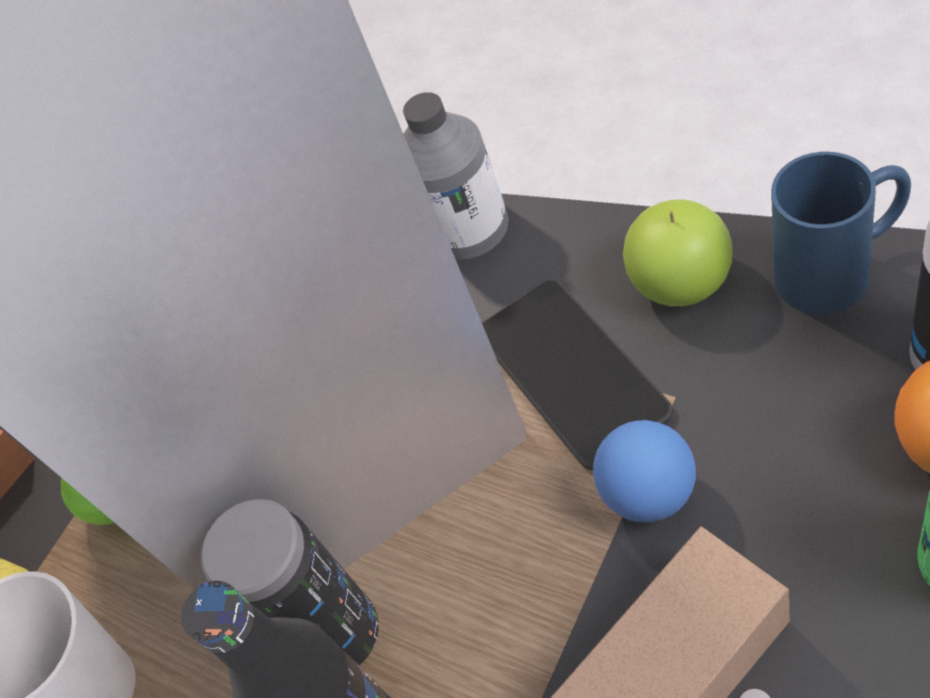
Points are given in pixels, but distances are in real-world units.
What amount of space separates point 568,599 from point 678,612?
0.322 ft

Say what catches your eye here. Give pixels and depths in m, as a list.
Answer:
- ball (644, 471): 0.707 m
- mug (830, 251): 0.750 m

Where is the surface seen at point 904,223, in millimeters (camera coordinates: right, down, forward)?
(621, -178, 1588)

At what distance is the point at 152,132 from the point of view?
1.580 feet

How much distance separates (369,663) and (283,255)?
315 mm

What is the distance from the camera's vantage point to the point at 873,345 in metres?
0.786

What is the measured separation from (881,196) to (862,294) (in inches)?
35.13

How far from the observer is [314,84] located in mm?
512

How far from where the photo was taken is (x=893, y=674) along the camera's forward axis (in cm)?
66.4

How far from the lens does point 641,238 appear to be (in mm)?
803

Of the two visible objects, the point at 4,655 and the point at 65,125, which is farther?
the point at 4,655

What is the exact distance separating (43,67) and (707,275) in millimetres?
495

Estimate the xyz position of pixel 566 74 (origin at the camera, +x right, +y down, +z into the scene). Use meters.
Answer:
(0.173, -0.468, 1.920)

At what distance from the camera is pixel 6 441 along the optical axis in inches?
34.95

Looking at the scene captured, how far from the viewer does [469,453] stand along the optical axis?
78.5cm

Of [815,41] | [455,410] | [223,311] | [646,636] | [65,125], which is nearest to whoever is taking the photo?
[65,125]

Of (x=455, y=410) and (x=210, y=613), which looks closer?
(x=210, y=613)

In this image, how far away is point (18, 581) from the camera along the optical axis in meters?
0.734
